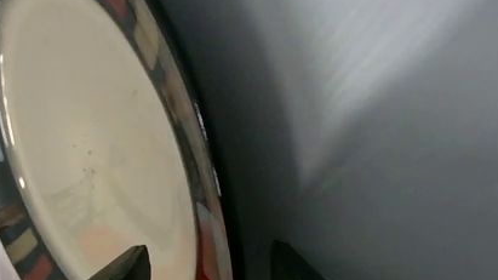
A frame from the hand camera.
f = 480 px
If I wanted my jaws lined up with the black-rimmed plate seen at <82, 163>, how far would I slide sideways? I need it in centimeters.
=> Left 5.9 cm.
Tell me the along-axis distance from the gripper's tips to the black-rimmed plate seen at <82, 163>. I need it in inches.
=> 2.5 in.
